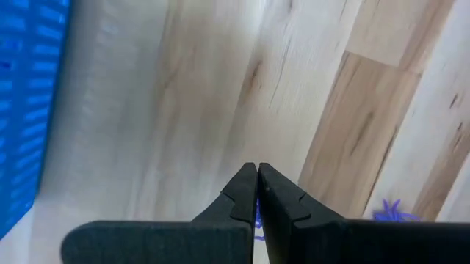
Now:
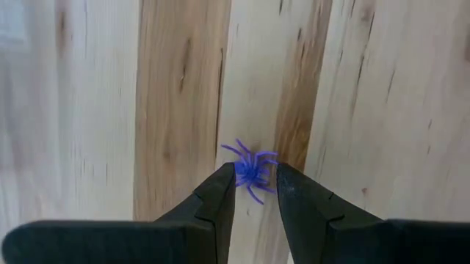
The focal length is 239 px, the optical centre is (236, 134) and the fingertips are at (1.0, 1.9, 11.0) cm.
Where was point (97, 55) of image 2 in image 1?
[282, 108]
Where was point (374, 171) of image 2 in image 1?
out of view
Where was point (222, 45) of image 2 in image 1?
[397, 122]
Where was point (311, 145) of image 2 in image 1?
[442, 212]
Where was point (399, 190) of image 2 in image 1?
out of view
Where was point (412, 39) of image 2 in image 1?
out of view
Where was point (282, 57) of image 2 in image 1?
[442, 141]
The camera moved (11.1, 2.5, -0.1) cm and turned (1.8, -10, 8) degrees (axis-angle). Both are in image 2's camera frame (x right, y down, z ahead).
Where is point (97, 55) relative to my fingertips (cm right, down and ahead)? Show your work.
In image 1: (282, 108)
Lens distortion: small
Without the rotation = (282, 108) rotated by (-1.8, 10, -8) degrees = (323, 105)
Parallax in x = 323 − 97 = 226 px
Pixels from centre = 323 − 236 = 87 px
Depth = (focal length × move right − pixels from centre × move ahead) ÷ parallax = (239 × 11.1 − 87 × (-0.1)) ÷ 226 = (2652.9 − (-8.7)) ÷ 226 = 2661.6 ÷ 226 = 11.8 cm
Right of the camera = (x − centre x) × depth ÷ focal length = (97 − 236) × 11.8 ÷ 239 = -6.9 cm
Down from the camera = (y − centre y) × depth ÷ focal length = (55 − 134) × 11.8 ÷ 239 = -3.9 cm
From the fingertips = (right, down, depth) − fingertips = (-6.9, -3.9, 11.8) − (1.0, 1.9, 11.0) = (-7.9, -5.8, 0.8) cm
Is that point where the fingertips would close? no
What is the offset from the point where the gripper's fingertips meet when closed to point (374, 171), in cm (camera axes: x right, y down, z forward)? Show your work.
In image 1: out of view, so can't triangulate
Estimated depth ≈ 11.3 cm
Right of the camera = (x − centre x) × depth ÷ focal length = (374 − 236) × 11.3 ÷ 239 = 6.5 cm
Down from the camera = (y − centre y) × depth ÷ focal length = (171 − 134) × 11.3 ÷ 239 = 1.7 cm
From the fingertips = (right, down, depth) − fingertips = (6.5, 1.7, 11.3) − (1.0, 1.9, 11.0) = (5.5, -0.2, 0.3) cm
Is that point where the fingertips would close? no
